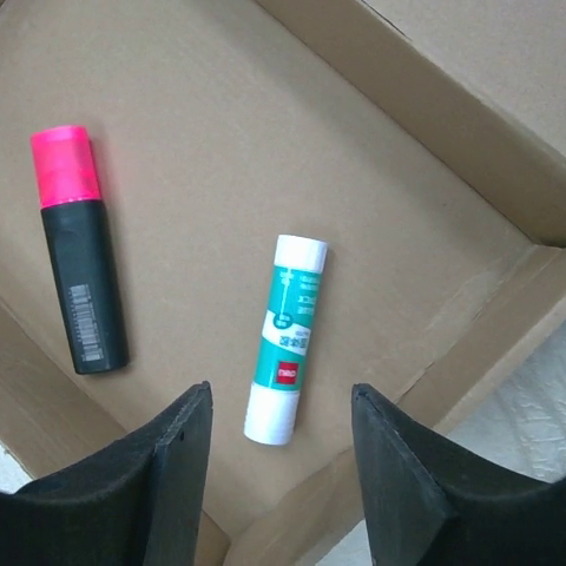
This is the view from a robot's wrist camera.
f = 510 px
From the tips of the fingers, how far is it to the green-and-white glue stick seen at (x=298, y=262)?
A) 2.4 inches B) 1.2 inches C) 4.9 inches D) 0.6 inches

A

How far forward until the jaws are level with the pink-and-black highlighter?
A) 10.5 inches B) 3.5 inches C) 6.0 inches D) 18.2 inches

B

Would you say the pink-and-black highlighter is left or right of the gripper?
A) right B) left

B

